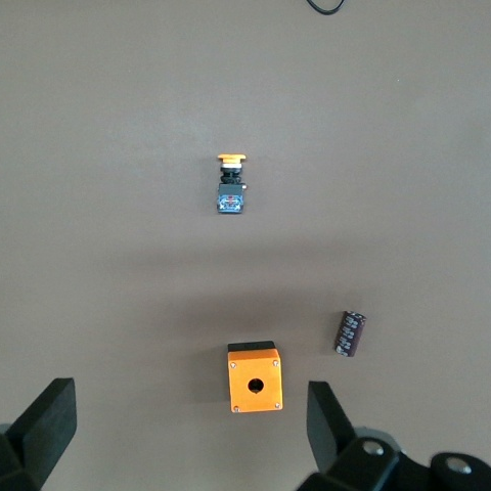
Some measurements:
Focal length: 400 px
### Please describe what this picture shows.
A view from above a plain surface shows an orange box with a hole, a push-button switch part with a yellow top and a small dark cylinder, with black gripper parts at the bottom edge.

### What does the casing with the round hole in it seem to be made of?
It seems to be made of hard plastic.

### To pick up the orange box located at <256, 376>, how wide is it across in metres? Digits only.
0.072

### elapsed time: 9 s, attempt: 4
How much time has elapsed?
9 s

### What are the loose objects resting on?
They are resting on a plain, greyish-beige surface.

